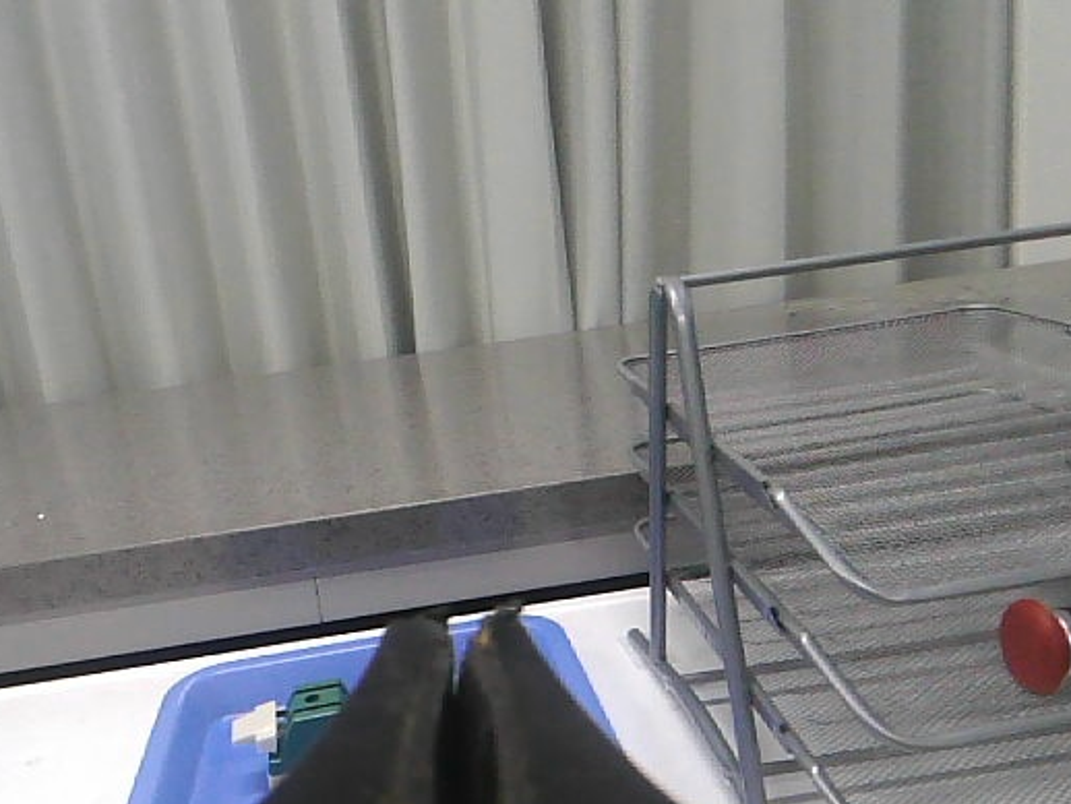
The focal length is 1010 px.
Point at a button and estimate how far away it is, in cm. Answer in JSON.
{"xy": [1036, 643], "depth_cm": 40.5}
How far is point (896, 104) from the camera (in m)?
1.369
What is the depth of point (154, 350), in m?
1.348
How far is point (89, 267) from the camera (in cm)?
133.5
